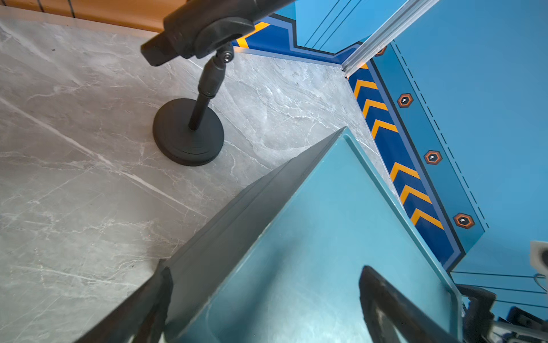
**How far should the hand move laterally to line up with the round-based stand seen at x=188, y=133?**
left: 13.2 centimetres

**What forward distance along the tool axis separates the fingertips from the round-based stand seen at x=188, y=133?**
24.5 centimetres

